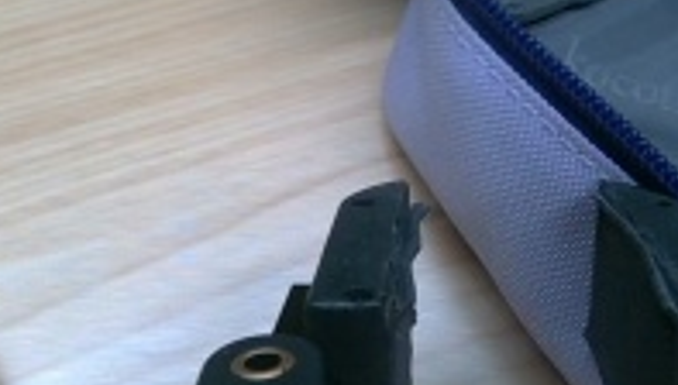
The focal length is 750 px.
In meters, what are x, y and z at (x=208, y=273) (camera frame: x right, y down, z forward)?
(-0.022, 0.014, 0.134)

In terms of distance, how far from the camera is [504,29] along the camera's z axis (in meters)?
0.096

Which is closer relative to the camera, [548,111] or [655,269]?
[655,269]

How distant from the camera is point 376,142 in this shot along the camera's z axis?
0.147 metres

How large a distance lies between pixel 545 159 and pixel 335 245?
0.030 metres

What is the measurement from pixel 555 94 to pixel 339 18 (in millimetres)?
81

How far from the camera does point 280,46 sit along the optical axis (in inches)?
6.33

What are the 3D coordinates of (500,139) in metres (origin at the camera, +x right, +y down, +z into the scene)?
(0.022, -0.007, 0.098)

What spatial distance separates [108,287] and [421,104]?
0.062m

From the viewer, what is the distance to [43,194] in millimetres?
143

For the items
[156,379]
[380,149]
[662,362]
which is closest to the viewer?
[662,362]

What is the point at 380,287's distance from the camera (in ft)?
0.248

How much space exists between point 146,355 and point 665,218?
0.086 m

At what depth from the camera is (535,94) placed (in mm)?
94

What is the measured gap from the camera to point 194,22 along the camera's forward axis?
0.165m

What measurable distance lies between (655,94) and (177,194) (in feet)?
0.304

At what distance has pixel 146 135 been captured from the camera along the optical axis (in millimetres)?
150

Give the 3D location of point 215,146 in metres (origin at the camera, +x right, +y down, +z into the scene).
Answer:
(-0.023, -0.009, 0.148)

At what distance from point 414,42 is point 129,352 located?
70mm

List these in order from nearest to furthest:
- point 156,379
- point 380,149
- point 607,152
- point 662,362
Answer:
point 662,362 < point 607,152 < point 156,379 < point 380,149

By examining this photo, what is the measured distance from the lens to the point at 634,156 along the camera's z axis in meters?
0.088

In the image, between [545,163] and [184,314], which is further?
[184,314]

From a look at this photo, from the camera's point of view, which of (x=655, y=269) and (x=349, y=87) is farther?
(x=349, y=87)
